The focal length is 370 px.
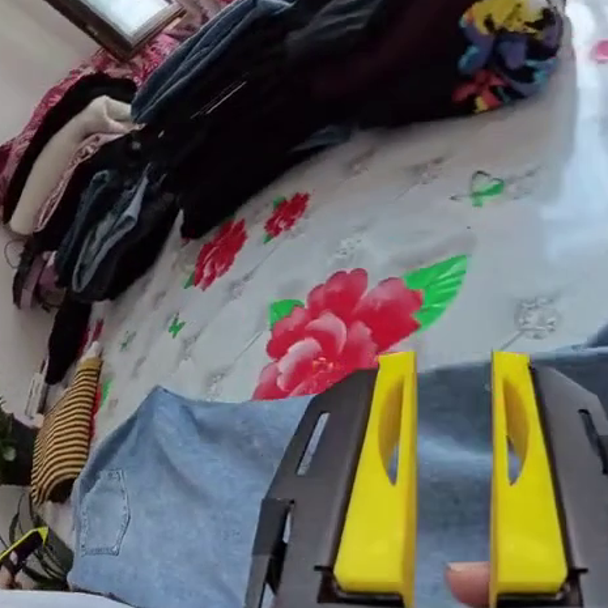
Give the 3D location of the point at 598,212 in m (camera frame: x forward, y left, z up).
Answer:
(0.214, -0.213, 0.080)

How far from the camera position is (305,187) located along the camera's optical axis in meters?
0.512

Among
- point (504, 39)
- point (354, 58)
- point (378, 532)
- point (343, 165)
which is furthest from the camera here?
point (343, 165)

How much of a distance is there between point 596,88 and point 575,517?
0.427 meters

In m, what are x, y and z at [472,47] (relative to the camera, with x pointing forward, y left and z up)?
(0.303, -0.144, 0.268)

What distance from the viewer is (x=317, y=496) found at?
0.072 m

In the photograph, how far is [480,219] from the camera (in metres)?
0.286

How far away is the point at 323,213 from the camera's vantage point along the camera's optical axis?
0.449 metres

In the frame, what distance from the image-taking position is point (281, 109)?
1.549 feet

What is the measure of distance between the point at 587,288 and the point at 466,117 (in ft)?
0.879

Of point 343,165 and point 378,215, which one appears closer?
point 378,215

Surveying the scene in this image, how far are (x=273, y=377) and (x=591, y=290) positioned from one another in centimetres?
29.5

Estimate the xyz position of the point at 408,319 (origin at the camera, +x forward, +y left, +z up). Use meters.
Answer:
(0.288, -0.083, -0.012)

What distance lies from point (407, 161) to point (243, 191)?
0.965 feet

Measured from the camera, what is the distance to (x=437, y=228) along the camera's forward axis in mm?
314

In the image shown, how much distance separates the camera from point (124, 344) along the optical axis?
29.44 inches

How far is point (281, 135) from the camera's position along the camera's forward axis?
50.9 centimetres

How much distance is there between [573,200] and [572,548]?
282 mm

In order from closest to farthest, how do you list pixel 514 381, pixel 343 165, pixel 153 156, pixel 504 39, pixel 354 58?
pixel 514 381 < pixel 504 39 < pixel 354 58 < pixel 343 165 < pixel 153 156

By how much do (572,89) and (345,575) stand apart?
1.488 feet

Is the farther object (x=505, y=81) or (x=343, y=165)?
(x=343, y=165)

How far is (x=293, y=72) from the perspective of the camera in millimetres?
422

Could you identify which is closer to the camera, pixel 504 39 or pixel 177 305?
pixel 504 39
